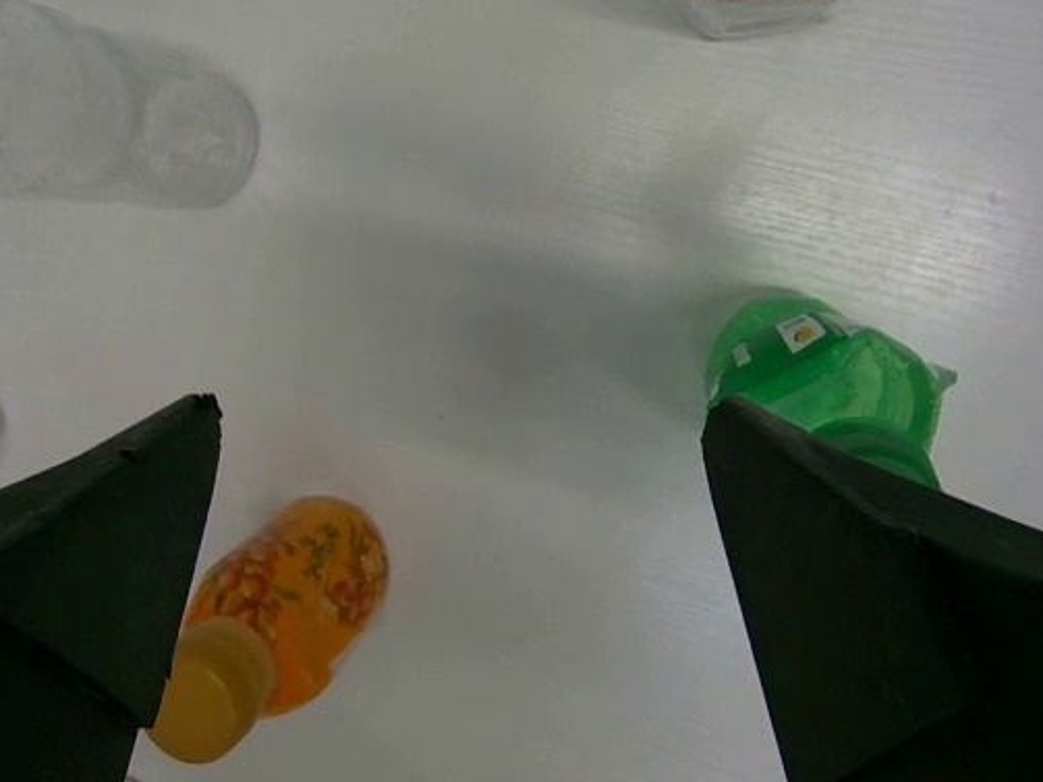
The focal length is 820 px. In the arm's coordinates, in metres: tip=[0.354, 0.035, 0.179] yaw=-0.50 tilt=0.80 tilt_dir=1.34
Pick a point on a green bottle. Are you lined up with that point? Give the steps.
Green bottle: at (840, 378)
Going straight down, the gripper lands at: (587, 305)
Error right in the image ≈ 0.079 m
Error up in the image ≈ -0.007 m
Image right, in the arm's axes = (cos(yaw), sin(yaw)) = (cos(-0.50), sin(-0.50)) = (0.878, -0.479)
Image up, in the arm's axes = (-sin(yaw), cos(yaw)) = (0.479, 0.878)
Move = error right × image right + error up × image up = 0.079 × (0.878, -0.479) + (-0.007) × (0.479, 0.878) = (0.066, -0.044) m
Target = tip + move = (0.354, 0.035) + (0.066, -0.044) = (0.420, -0.009) m
Length of the move = √(0.066² + (-0.044)²) = 0.079 m
Lined up (within 0.02 m)? 0.079 ≥ 0.02, so no
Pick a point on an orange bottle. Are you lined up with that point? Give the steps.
Orange bottle: at (274, 617)
Going straight down, the gripper lands at: (587, 305)
Error right in the image ≈ -0.102 m
Error up in the image ≈ -0.107 m
Image right, in the arm's axes = (cos(yaw), sin(yaw)) = (cos(-0.50), sin(-0.50)) = (0.878, -0.479)
Image up, in the arm's axes = (-sin(yaw), cos(yaw)) = (0.479, 0.878)
Move = error right × image right + error up × image up = -0.102 × (0.878, -0.479) + (-0.107) × (0.479, 0.878) = (-0.141, -0.045) m
Target = tip + move = (0.354, 0.035) + (-0.141, -0.045) = (0.213, -0.010) m
Length of the move = √((-0.141)² + (-0.045)²) = 0.148 m
Lined up (within 0.02 m)? 0.148 ≥ 0.02, so no
